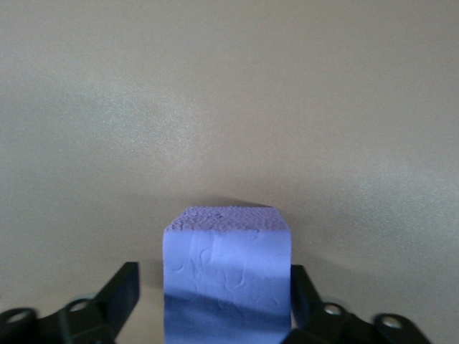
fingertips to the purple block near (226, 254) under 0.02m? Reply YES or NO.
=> NO
